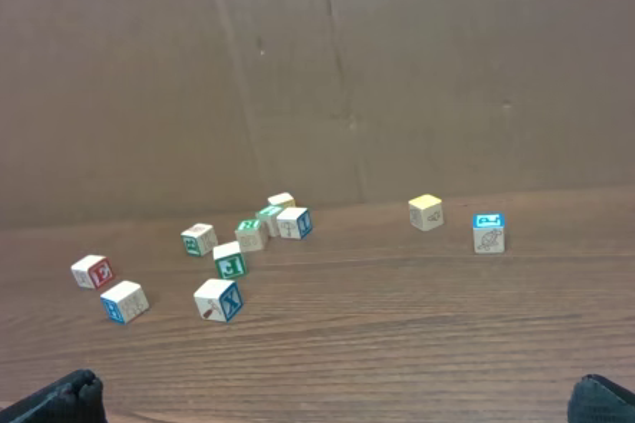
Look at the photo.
the whitish cube at (488, 221) along-axis offset from the jaw tips (centimeters) = 36.4
the whitish cube at (488, 221) side relative to gripper (left/right) = right
distance, fingertips to the small letter cube at (125, 300) (centimeters) = 44.6
